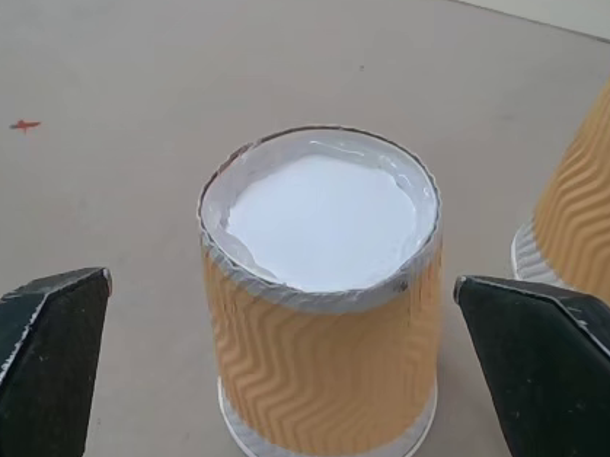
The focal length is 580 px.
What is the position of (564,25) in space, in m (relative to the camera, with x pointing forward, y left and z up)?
(0.323, -0.135, 0.106)

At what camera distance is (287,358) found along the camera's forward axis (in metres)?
0.130

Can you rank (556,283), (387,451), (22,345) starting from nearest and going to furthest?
1. (22,345)
2. (387,451)
3. (556,283)

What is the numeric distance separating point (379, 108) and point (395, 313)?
17.8 centimetres

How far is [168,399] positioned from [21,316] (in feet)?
0.416

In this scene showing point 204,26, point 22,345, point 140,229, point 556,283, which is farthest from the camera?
point 204,26

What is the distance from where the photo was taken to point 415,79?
0.979ft

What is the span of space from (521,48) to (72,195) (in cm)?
23.6

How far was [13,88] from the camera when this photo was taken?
31.4cm

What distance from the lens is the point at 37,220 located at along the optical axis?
244mm

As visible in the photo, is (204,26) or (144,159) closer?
(144,159)

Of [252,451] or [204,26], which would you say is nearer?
[252,451]

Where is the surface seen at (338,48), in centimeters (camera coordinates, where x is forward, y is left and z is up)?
(32.2, -1.8, 9.8)

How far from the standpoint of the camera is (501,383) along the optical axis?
3.73 inches

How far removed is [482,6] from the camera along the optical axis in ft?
1.121

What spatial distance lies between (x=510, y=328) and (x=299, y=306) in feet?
0.138

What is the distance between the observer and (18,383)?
6.0 centimetres

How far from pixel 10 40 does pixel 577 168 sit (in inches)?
13.11

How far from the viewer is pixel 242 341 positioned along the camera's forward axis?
13.5 cm

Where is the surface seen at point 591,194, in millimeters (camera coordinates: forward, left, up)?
(181, -84, 10)

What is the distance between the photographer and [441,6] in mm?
345

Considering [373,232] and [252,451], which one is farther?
[252,451]

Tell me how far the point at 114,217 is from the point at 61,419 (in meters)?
0.180
